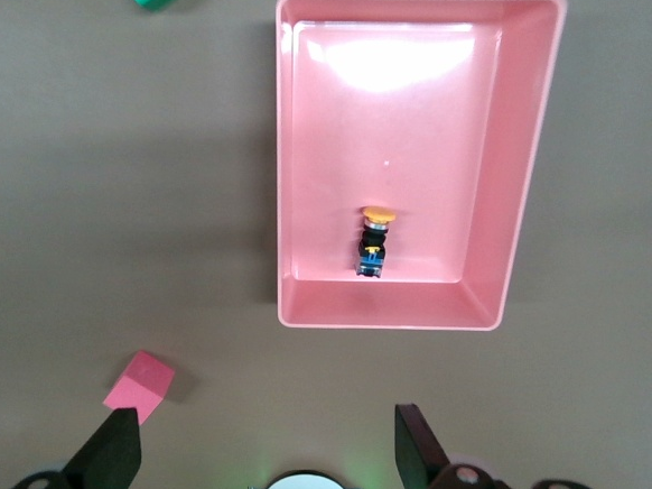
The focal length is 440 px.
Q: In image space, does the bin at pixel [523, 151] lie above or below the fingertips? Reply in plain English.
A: In the image, the bin at pixel [523, 151] is above the fingertips.
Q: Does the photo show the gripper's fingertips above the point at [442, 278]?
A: No.
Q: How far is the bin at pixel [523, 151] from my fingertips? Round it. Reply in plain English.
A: From the end effector fingertips to the bin it is 38 centimeters.
